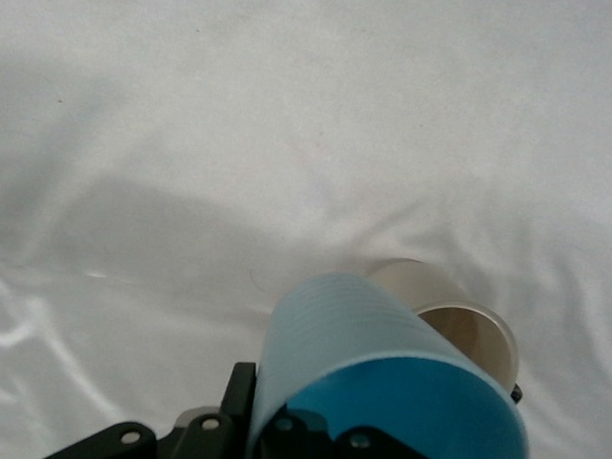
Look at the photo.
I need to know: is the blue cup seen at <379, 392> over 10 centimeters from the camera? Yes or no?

yes

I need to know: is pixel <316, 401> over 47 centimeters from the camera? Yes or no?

no

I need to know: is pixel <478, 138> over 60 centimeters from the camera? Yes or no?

no

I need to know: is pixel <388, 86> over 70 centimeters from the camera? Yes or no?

no

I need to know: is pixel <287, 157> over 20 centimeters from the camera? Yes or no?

yes

